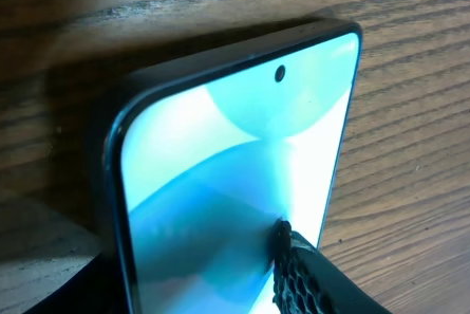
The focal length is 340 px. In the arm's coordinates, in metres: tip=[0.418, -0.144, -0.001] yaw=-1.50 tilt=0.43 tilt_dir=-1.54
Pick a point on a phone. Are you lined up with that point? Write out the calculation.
Phone: pixel (217, 132)
Going straight down, the gripper lands at: (211, 245)
Error right in the picture ≈ -0.001 m
Error up in the picture ≈ 0.039 m
Picture right, in the arm's axes = (cos(yaw), sin(yaw)) = (cos(-1.50), sin(-1.50)) = (0.071, -0.997)
Picture up, in the arm's axes = (-sin(yaw), cos(yaw)) = (0.997, 0.071)
Move = error right × picture right + error up × picture up = -0.001 × (0.071, -0.997) + 0.039 × (0.997, 0.071) = (0.039, 0.004) m
Goal = tip + move = (0.418, -0.144) + (0.039, 0.004) = (0.457, -0.140) m
Distance to move = √(0.039² + 0.004²) = 0.039 m
Lined up (within 0.02 m)? 0.039 ≥ 0.02, so no
